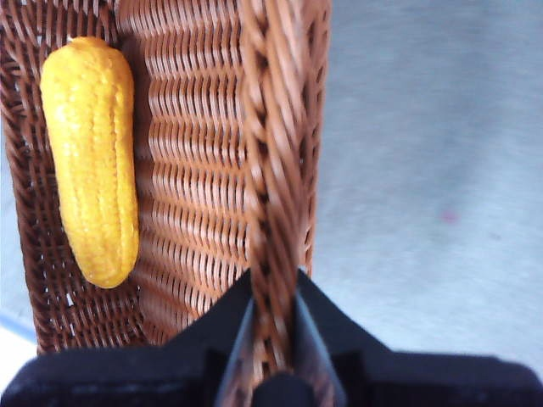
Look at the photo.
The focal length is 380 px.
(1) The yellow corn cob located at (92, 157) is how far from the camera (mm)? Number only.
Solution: 207
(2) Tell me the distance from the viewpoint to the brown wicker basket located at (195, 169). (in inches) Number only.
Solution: 7.6
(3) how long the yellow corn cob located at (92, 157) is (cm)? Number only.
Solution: 14.2
